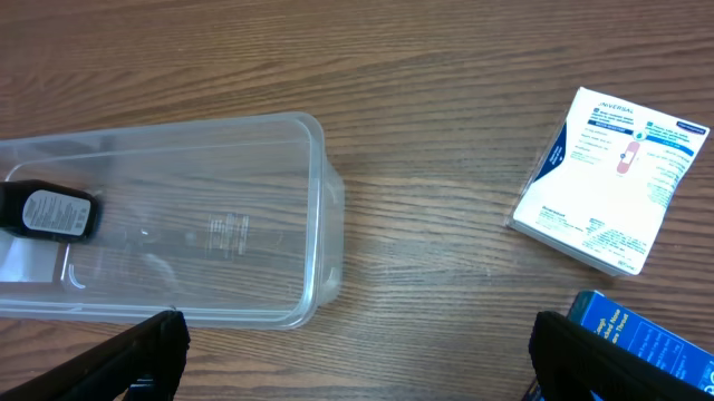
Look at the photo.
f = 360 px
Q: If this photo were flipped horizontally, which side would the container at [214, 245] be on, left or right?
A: right
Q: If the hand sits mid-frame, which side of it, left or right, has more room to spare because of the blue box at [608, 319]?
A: left
